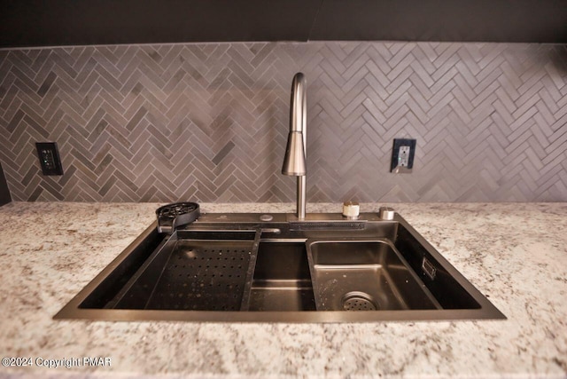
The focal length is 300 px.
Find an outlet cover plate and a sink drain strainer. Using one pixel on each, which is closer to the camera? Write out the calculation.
Outlet cover plate: at (49, 158), depth ≈ 106.6 cm
Sink drain strainer: at (358, 302), depth ≈ 85.7 cm
Depths: 85.7 < 106.6
Answer: sink drain strainer
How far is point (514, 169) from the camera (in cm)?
105.4
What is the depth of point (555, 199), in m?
1.078
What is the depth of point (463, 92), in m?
0.999
